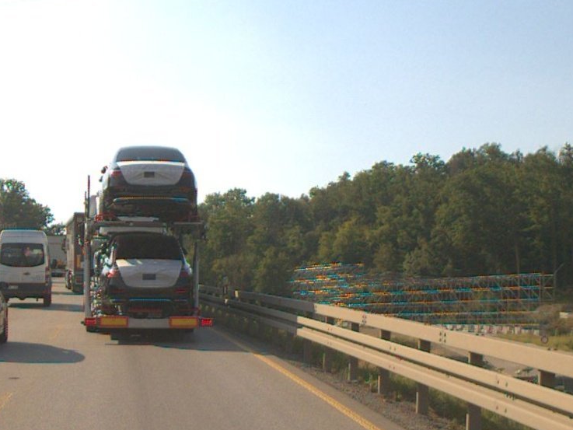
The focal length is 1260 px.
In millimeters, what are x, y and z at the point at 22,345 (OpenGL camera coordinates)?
(-4843, -2280, -22644)

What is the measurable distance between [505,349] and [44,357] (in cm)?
1054

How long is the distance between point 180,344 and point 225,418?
11.3 meters

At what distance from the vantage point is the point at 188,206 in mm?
24894

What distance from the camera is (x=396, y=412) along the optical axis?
13255 mm

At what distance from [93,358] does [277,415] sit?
7825 mm

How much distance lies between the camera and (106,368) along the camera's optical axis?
1779cm

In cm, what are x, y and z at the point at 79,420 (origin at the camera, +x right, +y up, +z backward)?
(-198, -188, -1187)

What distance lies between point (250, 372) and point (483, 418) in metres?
5.70

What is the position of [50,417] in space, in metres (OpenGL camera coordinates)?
(-2.32, -1.90, -12.18)

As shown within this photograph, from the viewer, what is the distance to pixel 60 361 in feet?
62.1

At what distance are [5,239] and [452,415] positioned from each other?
31735 mm

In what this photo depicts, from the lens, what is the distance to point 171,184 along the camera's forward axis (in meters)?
24.0

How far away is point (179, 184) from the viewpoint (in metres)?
23.6

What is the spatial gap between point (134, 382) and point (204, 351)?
6.05m

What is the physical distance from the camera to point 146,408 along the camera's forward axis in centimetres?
1302

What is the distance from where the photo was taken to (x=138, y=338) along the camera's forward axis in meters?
25.0

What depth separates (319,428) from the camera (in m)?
11.6
